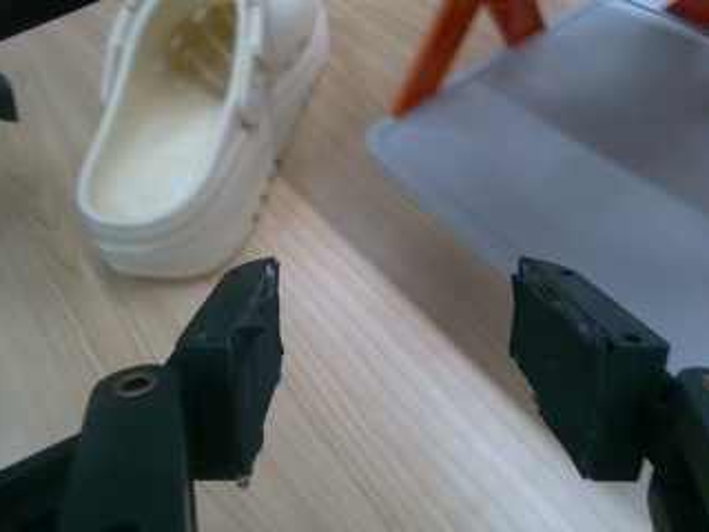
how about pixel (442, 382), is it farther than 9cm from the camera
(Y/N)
Y
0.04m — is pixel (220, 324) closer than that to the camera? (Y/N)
N
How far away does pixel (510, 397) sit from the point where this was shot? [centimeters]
21.6cm
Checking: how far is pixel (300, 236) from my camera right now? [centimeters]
27.8cm
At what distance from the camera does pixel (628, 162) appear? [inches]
10.8in
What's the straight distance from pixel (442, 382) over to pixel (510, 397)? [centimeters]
3.1cm
